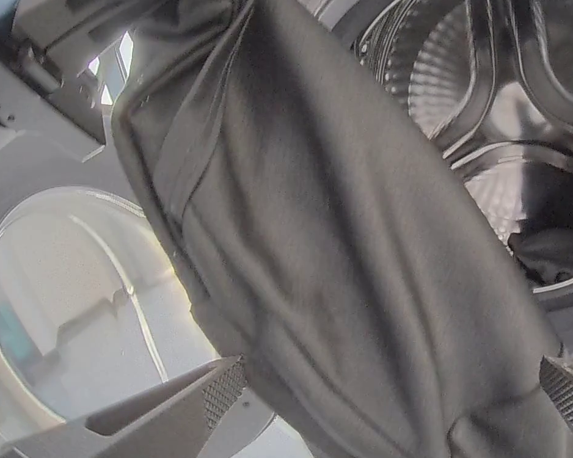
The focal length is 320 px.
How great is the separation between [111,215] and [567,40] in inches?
22.10

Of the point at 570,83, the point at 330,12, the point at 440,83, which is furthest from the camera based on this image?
the point at 440,83

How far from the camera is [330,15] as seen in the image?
189 millimetres

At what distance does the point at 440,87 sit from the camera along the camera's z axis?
42.1cm

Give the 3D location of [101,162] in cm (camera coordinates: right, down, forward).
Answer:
(-18.3, -6.0, 29.9)

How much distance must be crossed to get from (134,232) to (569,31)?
1.818 ft

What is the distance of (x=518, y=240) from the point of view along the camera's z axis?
329 millimetres

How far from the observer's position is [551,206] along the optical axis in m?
0.36

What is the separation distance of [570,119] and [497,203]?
0.18 m

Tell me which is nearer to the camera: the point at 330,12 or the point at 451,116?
the point at 330,12

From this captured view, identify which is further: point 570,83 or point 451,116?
point 451,116

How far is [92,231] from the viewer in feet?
0.90

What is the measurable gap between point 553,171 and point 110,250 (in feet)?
1.78

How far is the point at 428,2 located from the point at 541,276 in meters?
0.43

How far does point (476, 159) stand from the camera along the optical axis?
0.41m

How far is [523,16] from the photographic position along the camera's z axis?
0.901 feet

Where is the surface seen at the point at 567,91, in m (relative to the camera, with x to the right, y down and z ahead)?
(0.346, -0.177, 0.273)

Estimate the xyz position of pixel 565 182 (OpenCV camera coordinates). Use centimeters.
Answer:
(39.3, -6.2, 33.3)

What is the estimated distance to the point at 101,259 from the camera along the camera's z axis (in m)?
0.27

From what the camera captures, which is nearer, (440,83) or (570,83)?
(570,83)

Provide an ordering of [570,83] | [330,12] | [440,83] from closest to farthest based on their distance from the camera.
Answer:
[330,12] < [570,83] < [440,83]

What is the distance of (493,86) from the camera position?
1.112 feet

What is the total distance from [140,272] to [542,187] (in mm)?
519
